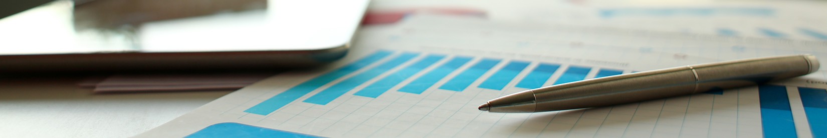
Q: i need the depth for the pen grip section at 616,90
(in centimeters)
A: 31.3 centimeters
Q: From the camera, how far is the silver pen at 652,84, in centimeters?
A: 32.0 centimeters
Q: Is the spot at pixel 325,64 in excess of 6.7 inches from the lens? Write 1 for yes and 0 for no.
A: 1
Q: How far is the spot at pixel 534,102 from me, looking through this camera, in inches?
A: 11.7 inches
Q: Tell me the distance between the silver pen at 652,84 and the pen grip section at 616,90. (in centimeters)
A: 1.7 centimeters
